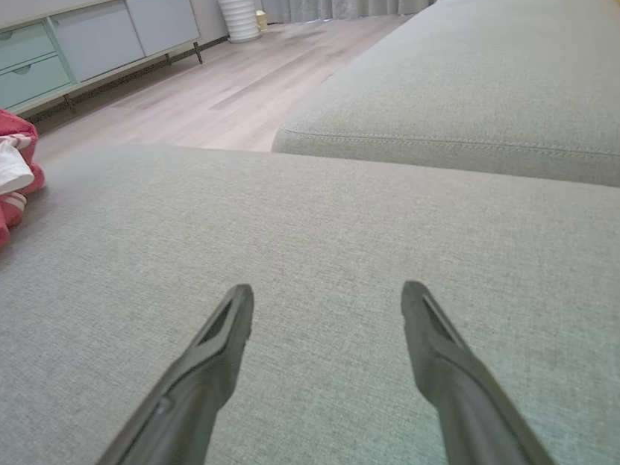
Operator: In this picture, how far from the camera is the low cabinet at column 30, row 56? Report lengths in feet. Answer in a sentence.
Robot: The distance from the camera to the low cabinet at column 30, row 56 is 6.0 ft.
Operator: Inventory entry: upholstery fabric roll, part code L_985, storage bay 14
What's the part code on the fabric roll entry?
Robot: L_985
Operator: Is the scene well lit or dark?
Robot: Well lit
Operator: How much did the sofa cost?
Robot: I can't tell the sofa's price from a photo.
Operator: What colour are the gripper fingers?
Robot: The gripper fingers are dark grey.
